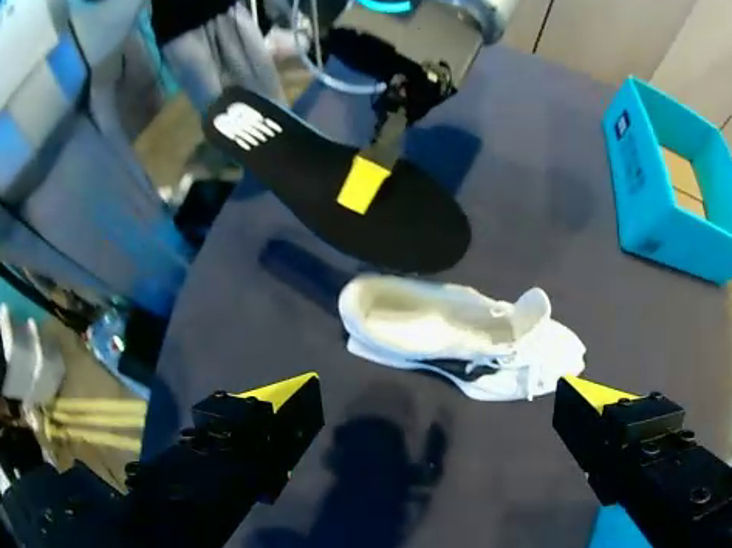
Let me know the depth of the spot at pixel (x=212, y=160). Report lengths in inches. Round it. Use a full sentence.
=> Along the camera's viewing axis, the spot at pixel (x=212, y=160) is 61 in out.
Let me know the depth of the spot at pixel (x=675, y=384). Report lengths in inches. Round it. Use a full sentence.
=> The range from the camera to the spot at pixel (x=675, y=384) is 12 in.
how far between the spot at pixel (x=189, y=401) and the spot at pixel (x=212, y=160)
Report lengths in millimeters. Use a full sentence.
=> A string stretched from the spot at pixel (x=189, y=401) to the spot at pixel (x=212, y=160) would measure 1532 mm.
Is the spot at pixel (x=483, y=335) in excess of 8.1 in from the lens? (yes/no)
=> Yes.
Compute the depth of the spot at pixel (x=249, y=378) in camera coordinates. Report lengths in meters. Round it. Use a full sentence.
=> The z-distance from the camera to the spot at pixel (x=249, y=378) is 0.38 m.
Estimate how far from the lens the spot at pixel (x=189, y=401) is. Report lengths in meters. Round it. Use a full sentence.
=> The z-distance from the camera to the spot at pixel (x=189, y=401) is 0.37 m.
